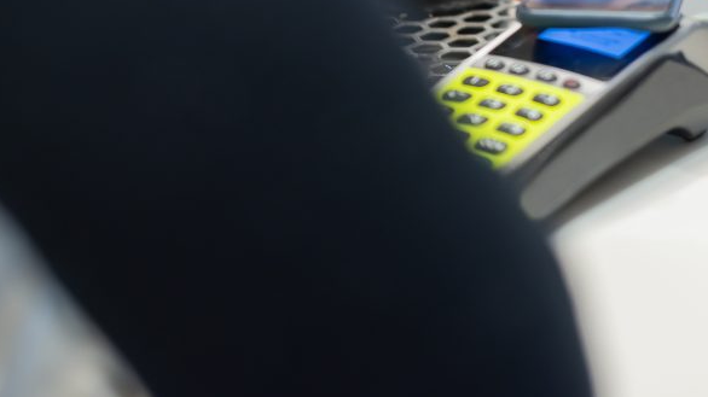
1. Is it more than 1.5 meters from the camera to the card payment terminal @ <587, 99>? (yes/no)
no
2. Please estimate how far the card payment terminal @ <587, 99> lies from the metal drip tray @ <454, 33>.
0.163 meters
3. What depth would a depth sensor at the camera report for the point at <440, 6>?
1.026 meters
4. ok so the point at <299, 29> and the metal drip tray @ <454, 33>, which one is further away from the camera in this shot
the metal drip tray @ <454, 33>
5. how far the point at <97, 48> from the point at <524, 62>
0.351 meters
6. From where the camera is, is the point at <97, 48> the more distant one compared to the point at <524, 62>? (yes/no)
no
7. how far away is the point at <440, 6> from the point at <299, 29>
0.444 meters
